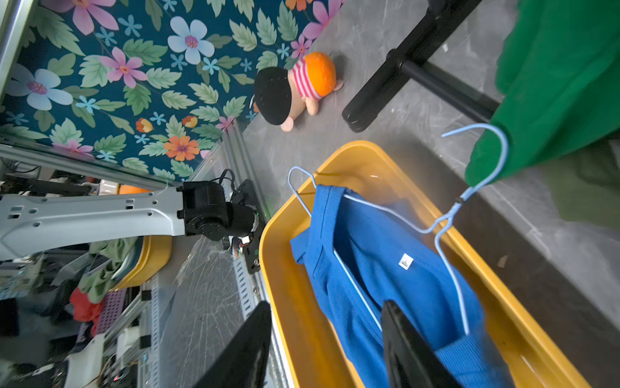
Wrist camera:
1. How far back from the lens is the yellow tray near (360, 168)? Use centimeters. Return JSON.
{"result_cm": 33.7}
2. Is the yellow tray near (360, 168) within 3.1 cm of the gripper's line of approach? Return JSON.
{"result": false}
